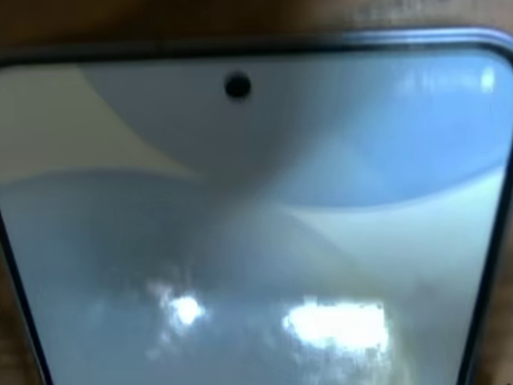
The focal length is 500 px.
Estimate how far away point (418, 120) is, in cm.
6.9
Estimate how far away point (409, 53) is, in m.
0.067
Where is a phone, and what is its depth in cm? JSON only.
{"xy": [248, 190], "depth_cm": 7.3}
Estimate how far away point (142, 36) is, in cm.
6.8
